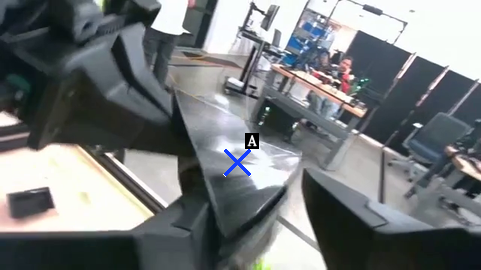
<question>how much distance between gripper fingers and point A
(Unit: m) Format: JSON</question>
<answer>{"estimate_m": 0.016}</answer>
